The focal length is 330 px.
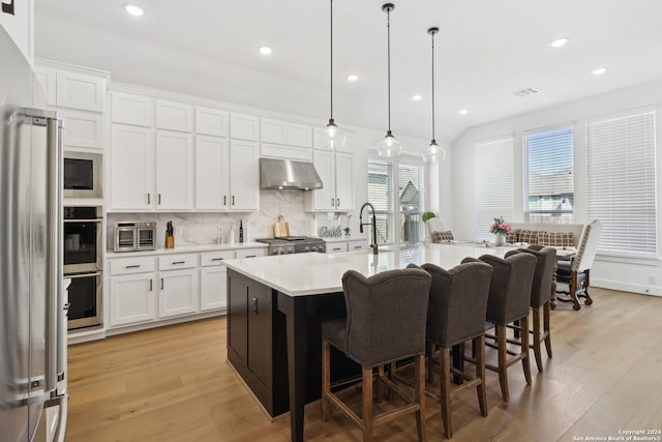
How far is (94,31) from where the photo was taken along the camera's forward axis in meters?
3.54

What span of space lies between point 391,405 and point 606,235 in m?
5.40

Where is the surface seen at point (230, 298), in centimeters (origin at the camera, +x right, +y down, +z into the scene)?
(-87, 67, 288)

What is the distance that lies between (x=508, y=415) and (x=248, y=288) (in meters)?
1.93

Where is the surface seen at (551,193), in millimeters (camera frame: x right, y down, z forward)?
(4095, -518, 6207)

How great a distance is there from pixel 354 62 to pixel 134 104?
2.67 metres

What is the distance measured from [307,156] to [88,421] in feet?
13.1

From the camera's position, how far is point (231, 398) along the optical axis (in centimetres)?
240

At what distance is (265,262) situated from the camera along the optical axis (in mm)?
2760

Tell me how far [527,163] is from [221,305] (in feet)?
20.1

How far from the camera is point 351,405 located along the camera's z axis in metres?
2.30

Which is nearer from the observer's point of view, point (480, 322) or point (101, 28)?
point (480, 322)

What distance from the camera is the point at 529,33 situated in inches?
144

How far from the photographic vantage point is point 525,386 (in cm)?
251

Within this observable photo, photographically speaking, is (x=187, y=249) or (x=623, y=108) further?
(x=623, y=108)

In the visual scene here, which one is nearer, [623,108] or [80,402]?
[80,402]

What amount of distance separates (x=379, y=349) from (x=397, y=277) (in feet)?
1.26

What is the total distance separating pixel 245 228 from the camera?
491 cm

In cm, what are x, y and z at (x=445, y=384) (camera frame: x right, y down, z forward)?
(67, 96, 196)

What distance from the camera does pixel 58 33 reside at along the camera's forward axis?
134 inches

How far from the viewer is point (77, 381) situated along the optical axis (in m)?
2.64

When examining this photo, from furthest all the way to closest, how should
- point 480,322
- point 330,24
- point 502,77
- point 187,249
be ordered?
point 502,77, point 187,249, point 330,24, point 480,322

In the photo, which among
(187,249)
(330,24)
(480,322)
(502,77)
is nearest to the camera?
(480,322)
